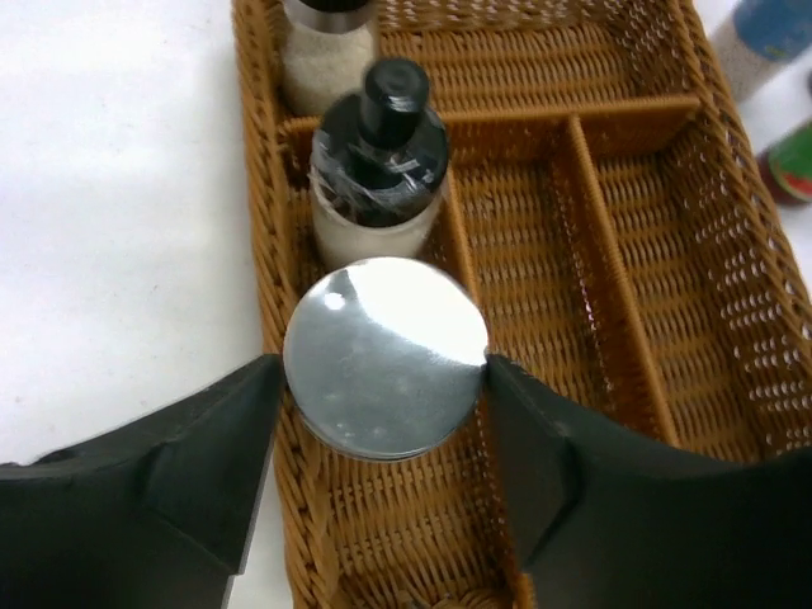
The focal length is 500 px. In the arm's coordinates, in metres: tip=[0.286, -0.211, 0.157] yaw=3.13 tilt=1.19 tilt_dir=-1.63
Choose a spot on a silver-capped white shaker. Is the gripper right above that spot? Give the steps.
Silver-capped white shaker: at (385, 358)
Going straight down, the gripper lands at: (380, 366)
Gap right in the picture ≈ 0.000 m
Gap up in the picture ≈ 0.000 m
Picture right, in the arm's axes = (cos(yaw), sin(yaw)) = (cos(3.13), sin(3.13)) = (-1.000, 0.012)
Picture up, in the arm's axes = (-sin(yaw), cos(yaw)) = (-0.012, -1.000)
Move = gap right * picture right + gap up * picture up = 0.000 * (-1.000, 0.012) + 0.000 * (-0.012, -1.000) = (0.000, 0.000) m
Goal = tip + move = (0.286, -0.211) + (0.000, 0.000) = (0.286, -0.211) m
Length of the move = sqrt(0.000^2 + 0.000^2) = 0.000 m
Lined up (within 0.02 m)? 0.000 < 0.02, so yes
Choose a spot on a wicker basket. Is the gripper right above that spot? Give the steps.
Wicker basket: at (609, 254)
Going straight down, the gripper lands at: (380, 366)
Gap right in the picture ≈ 0.134 m
Gap up in the picture ≈ 0.083 m
Picture right, in the arm's axes = (cos(yaw), sin(yaw)) = (cos(3.13), sin(3.13)) = (-1.000, 0.012)
Picture up, in the arm's axes = (-sin(yaw), cos(yaw)) = (-0.012, -1.000)
Move = gap right * picture right + gap up * picture up = 0.134 * (-1.000, 0.012) + 0.083 * (-0.012, -1.000) = (-0.135, -0.081) m
Goal = tip + move = (0.286, -0.211) + (-0.135, -0.081) = (0.151, -0.292) m
Length of the move = sqrt((-0.135)^2 + (-0.081)^2) = 0.157 m
Lined up (within 0.02 m)? 0.157 >= 0.02, so no
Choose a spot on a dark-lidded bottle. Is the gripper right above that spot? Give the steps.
Dark-lidded bottle: at (378, 159)
Going straight down, the gripper lands at: (380, 366)
Gap right in the picture ≈ 0.001 m
Gap up in the picture ≈ 0.087 m
Picture right, in the arm's axes = (cos(yaw), sin(yaw)) = (cos(3.13), sin(3.13)) = (-1.000, 0.012)
Picture up, in the arm's axes = (-sin(yaw), cos(yaw)) = (-0.012, -1.000)
Move = gap right * picture right + gap up * picture up = 0.001 * (-1.000, 0.012) + 0.087 * (-0.012, -1.000) = (-0.002, -0.087) m
Goal = tip + move = (0.286, -0.211) + (-0.002, -0.087) = (0.284, -0.298) m
Length of the move = sqrt((-0.002)^2 + (-0.087)^2) = 0.087 m
Lined up (within 0.02 m)? 0.087 >= 0.02, so no
